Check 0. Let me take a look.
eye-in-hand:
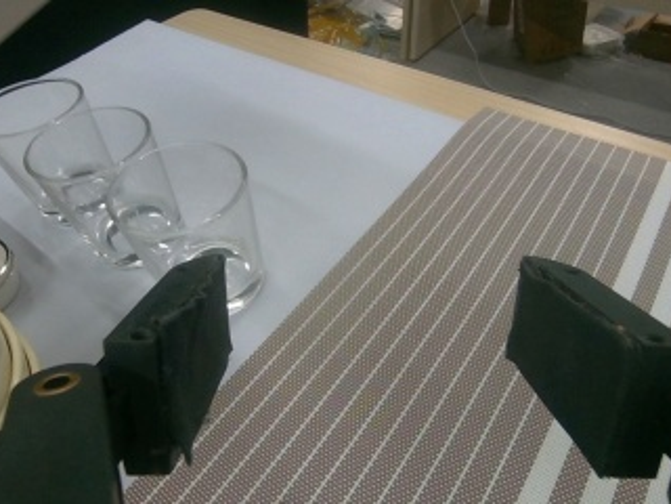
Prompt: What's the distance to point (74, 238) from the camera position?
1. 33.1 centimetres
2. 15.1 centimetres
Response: 1. 33.1 centimetres

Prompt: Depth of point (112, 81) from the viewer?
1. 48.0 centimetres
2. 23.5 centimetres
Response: 1. 48.0 centimetres

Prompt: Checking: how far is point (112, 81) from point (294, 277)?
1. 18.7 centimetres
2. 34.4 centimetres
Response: 2. 34.4 centimetres

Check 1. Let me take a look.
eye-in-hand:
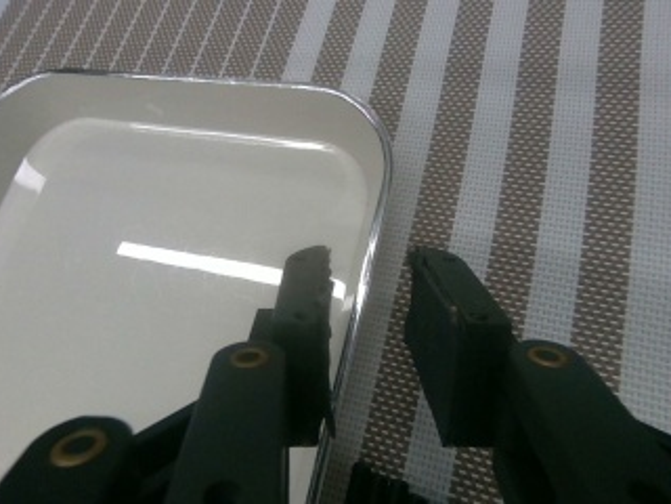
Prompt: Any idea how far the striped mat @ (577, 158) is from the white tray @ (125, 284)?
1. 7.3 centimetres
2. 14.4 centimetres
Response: 2. 14.4 centimetres

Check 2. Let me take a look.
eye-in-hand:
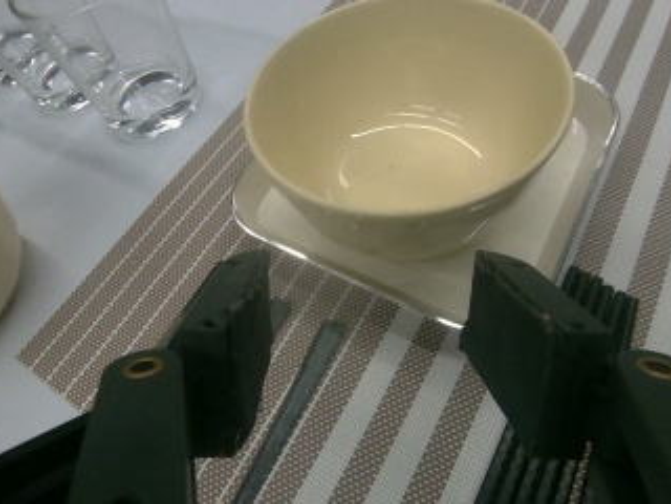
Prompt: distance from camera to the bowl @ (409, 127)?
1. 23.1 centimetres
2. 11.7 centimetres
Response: 1. 23.1 centimetres

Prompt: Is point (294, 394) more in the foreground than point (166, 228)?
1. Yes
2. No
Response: 1. Yes

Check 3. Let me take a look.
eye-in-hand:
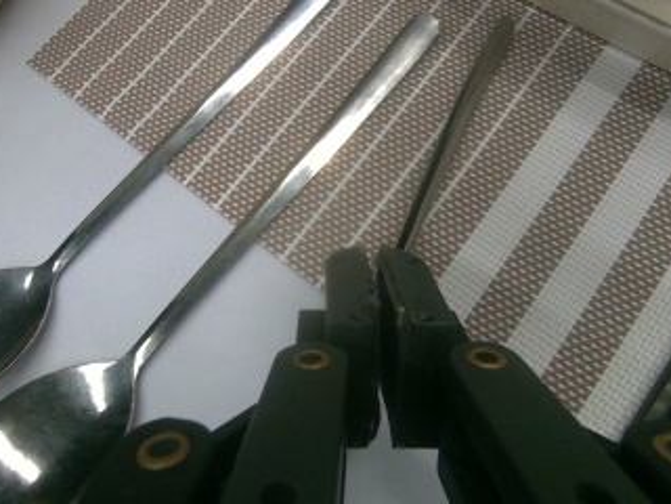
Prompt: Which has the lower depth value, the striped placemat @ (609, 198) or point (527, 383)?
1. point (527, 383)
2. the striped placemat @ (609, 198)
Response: 1. point (527, 383)

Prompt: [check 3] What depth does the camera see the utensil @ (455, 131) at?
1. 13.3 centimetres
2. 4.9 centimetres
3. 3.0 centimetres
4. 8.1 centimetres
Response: 1. 13.3 centimetres

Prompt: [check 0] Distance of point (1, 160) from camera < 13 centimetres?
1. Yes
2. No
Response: 2. No

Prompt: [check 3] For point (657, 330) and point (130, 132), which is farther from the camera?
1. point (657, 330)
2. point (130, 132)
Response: 2. point (130, 132)

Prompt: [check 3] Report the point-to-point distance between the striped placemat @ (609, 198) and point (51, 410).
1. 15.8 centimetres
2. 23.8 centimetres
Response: 1. 15.8 centimetres

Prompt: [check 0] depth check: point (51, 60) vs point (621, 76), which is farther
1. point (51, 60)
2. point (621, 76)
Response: 2. point (621, 76)

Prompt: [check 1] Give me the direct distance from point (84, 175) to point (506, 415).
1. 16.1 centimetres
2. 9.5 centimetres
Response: 1. 16.1 centimetres

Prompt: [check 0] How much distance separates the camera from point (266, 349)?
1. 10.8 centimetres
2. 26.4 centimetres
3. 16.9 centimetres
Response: 2. 26.4 centimetres

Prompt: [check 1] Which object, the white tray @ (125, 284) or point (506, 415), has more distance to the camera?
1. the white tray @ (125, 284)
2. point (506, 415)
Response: 1. the white tray @ (125, 284)

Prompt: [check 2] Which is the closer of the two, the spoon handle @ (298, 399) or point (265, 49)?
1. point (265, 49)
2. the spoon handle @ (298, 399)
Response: 2. the spoon handle @ (298, 399)

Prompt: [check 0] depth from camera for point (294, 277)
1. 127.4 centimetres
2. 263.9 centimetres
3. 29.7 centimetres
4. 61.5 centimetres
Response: 3. 29.7 centimetres

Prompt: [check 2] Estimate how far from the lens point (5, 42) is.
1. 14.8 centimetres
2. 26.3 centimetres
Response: 2. 26.3 centimetres

